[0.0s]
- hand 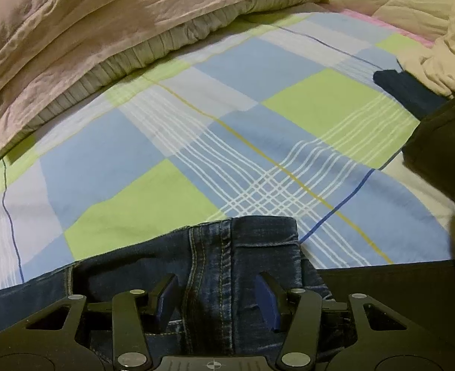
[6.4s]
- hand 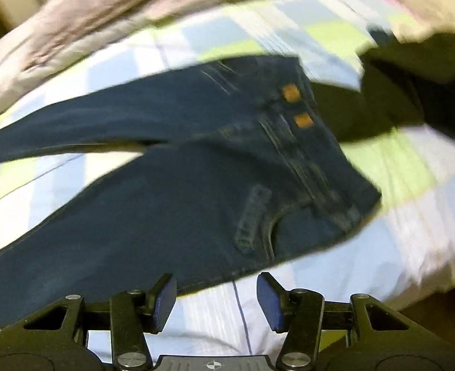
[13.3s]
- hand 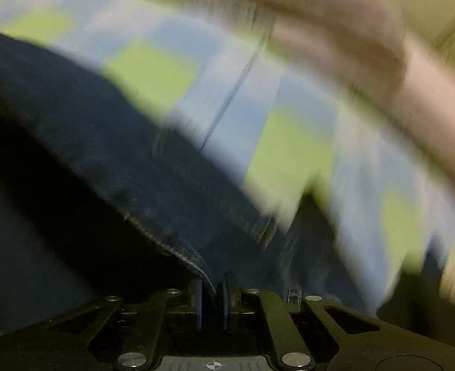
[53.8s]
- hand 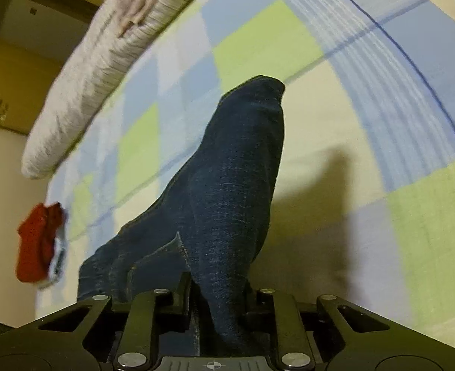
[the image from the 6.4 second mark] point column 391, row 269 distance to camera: 302mm.
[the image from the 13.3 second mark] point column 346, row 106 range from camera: 634mm.
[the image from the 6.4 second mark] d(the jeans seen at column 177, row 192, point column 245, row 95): 213mm.
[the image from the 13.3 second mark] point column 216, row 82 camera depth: 469mm.
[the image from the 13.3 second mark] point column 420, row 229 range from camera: 512mm.
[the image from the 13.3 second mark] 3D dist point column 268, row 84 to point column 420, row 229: 458mm.
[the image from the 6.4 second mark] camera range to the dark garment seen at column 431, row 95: 360mm.
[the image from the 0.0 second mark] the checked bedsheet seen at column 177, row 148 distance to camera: 299mm.
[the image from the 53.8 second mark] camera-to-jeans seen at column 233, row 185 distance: 111mm.
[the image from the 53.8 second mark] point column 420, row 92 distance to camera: 161mm.
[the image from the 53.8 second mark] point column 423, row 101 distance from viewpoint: 159mm.
